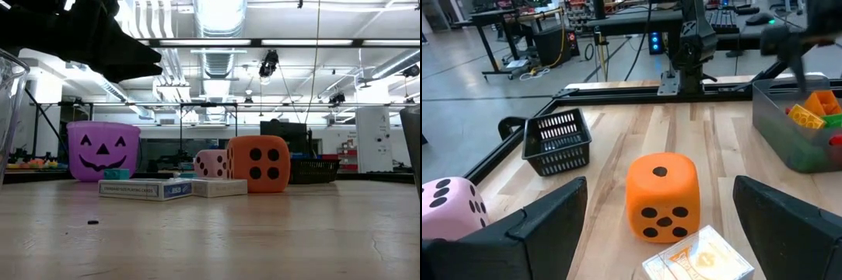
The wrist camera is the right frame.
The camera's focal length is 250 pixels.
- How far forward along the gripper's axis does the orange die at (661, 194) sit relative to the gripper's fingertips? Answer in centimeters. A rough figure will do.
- Approximately 13 centimeters
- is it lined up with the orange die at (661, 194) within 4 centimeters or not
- No
